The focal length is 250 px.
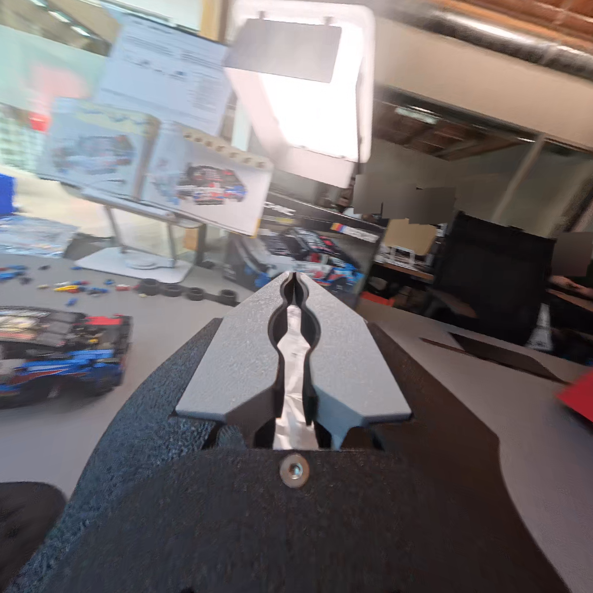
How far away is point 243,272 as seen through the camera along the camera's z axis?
2.253 feet

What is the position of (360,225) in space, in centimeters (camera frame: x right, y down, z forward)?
(13.6, -15.0, 52.7)

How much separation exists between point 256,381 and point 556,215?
5.281 meters

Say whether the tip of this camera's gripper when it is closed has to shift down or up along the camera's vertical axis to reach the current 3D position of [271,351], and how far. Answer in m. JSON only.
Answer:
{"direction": "down", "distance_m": 0.033}

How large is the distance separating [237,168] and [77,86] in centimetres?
501.6

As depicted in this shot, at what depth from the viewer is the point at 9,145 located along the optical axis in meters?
3.952

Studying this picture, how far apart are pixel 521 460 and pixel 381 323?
1.143 feet

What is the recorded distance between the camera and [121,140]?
54.1cm

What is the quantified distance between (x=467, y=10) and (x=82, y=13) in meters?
4.655

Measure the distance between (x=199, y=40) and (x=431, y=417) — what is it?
2.874 ft

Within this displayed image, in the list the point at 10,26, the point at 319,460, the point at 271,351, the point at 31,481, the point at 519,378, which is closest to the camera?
the point at 319,460

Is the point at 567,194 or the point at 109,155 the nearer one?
the point at 109,155

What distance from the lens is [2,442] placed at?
239mm

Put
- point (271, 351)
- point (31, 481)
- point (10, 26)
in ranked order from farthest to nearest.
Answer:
point (10, 26) → point (31, 481) → point (271, 351)

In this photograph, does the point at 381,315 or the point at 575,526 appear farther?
the point at 381,315

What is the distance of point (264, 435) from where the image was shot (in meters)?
0.302

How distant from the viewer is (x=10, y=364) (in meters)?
0.264

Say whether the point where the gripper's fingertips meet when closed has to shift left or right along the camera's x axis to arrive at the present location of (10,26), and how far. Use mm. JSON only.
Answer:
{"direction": "left", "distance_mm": 3848}

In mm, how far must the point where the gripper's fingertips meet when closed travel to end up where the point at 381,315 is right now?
596

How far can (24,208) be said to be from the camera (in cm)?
265.7

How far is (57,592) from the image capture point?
0.037m

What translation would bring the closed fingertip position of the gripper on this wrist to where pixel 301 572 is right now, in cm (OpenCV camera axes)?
(0.1, 5.7, -11.5)

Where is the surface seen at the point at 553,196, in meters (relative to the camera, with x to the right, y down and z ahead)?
(3.697, -1.443, 3.581)

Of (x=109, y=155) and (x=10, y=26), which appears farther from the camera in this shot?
(x=10, y=26)

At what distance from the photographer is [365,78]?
0.352 m

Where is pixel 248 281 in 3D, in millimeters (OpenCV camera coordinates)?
(-132, -41, 689)

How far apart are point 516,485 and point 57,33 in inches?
238.38
